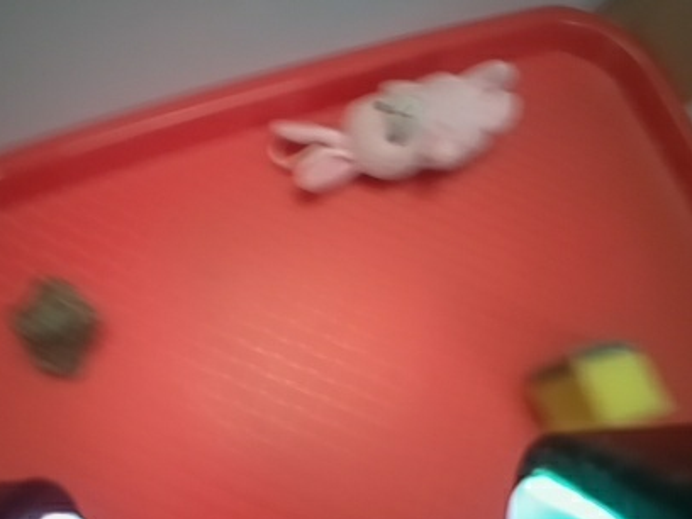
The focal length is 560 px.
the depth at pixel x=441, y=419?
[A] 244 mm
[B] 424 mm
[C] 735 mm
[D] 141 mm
A
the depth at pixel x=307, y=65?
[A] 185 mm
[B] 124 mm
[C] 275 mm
C
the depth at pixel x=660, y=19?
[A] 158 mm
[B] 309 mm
B
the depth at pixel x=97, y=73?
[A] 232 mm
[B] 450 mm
A
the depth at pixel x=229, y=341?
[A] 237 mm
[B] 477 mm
A
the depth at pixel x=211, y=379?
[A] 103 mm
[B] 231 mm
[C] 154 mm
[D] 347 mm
B
